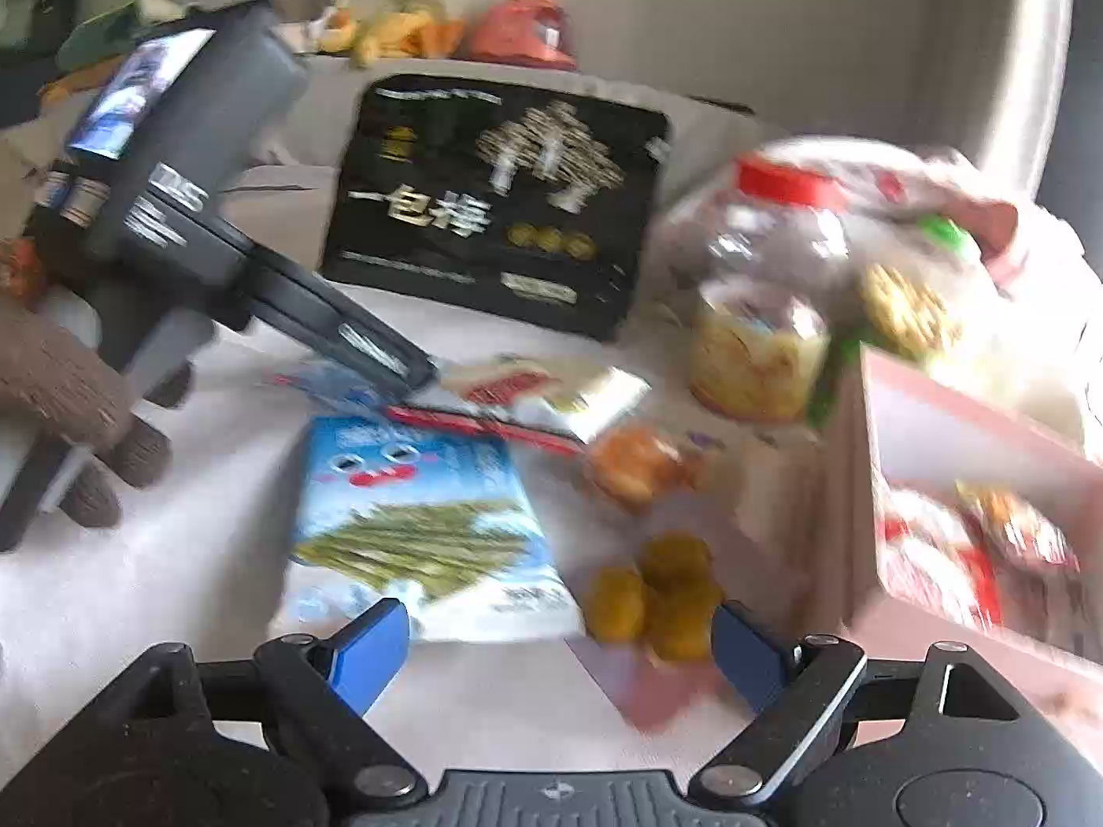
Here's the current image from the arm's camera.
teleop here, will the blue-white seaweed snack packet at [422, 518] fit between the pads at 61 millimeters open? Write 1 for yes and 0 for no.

0

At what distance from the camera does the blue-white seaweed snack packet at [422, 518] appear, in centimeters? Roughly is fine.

20

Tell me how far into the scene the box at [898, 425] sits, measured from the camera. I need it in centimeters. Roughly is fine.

28

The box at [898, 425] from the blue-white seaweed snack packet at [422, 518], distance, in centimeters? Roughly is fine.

25

